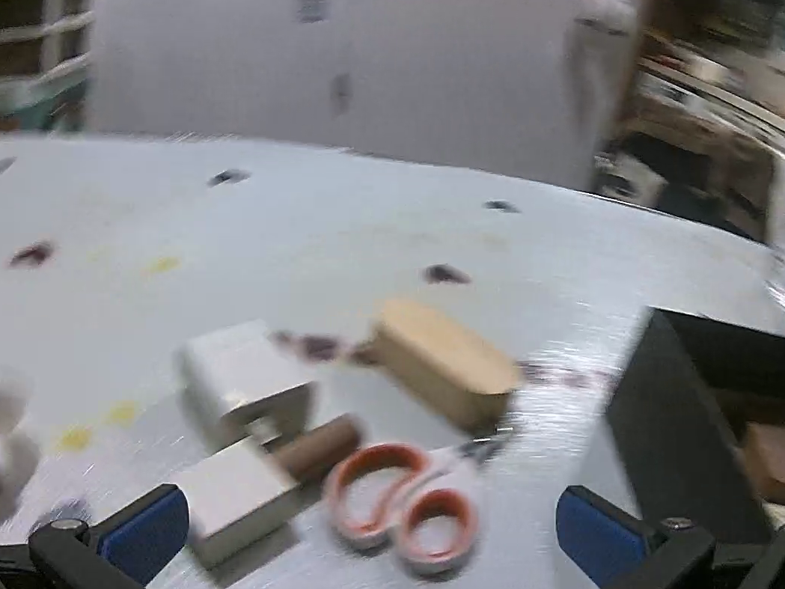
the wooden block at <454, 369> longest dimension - 8cm
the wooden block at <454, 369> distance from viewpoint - 26cm
